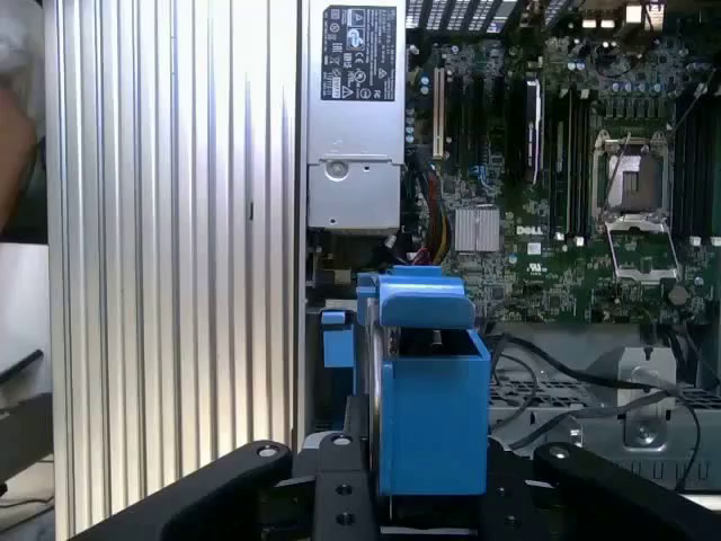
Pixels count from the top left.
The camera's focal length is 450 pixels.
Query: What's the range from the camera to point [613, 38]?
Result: That's 17.2 in.
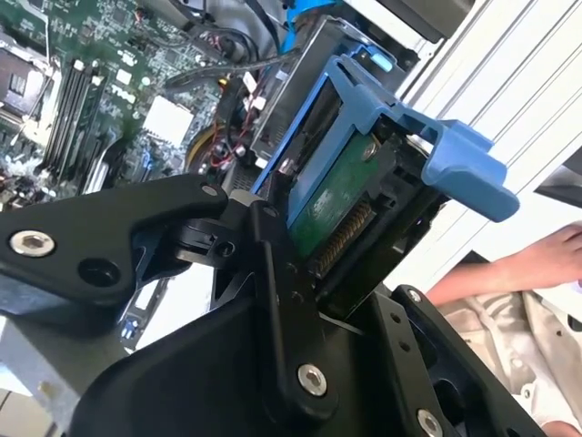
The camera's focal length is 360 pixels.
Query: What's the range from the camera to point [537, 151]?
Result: That's 17.2 in.
